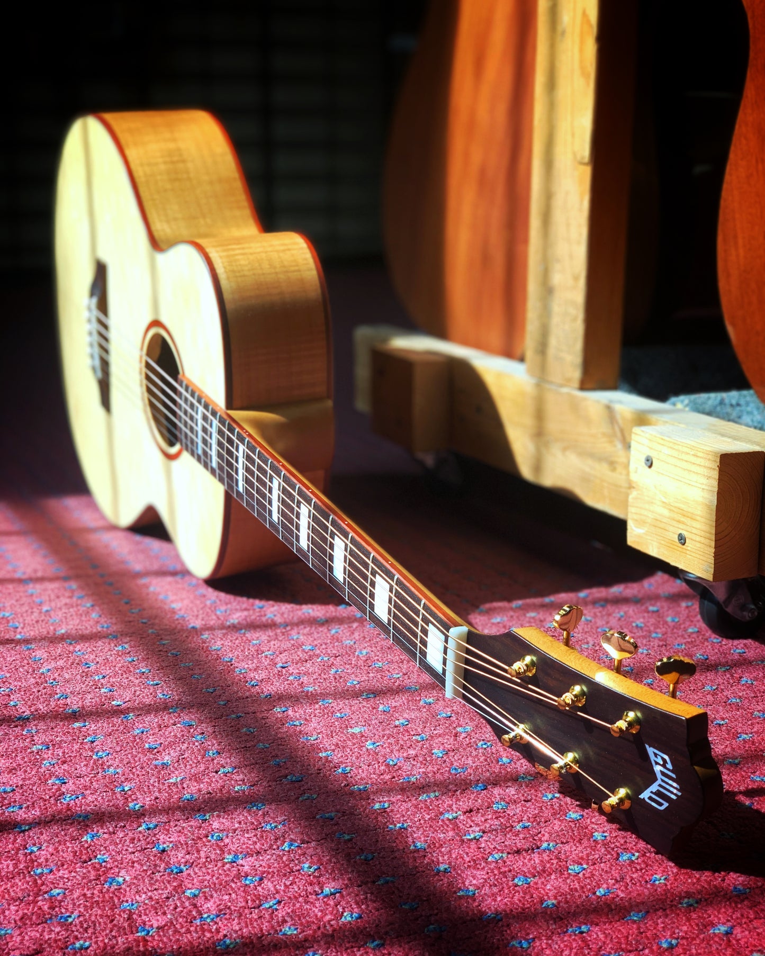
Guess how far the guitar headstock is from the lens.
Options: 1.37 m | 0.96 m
0.96 m
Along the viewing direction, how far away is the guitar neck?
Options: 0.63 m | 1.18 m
1.18 m
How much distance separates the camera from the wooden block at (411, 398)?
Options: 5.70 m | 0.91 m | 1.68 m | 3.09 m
1.68 m
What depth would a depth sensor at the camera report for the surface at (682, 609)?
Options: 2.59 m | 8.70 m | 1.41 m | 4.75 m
1.41 m
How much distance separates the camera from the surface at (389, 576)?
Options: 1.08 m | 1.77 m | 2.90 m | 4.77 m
1.08 m
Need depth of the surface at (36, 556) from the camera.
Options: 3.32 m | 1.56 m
1.56 m
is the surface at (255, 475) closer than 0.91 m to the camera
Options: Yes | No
No
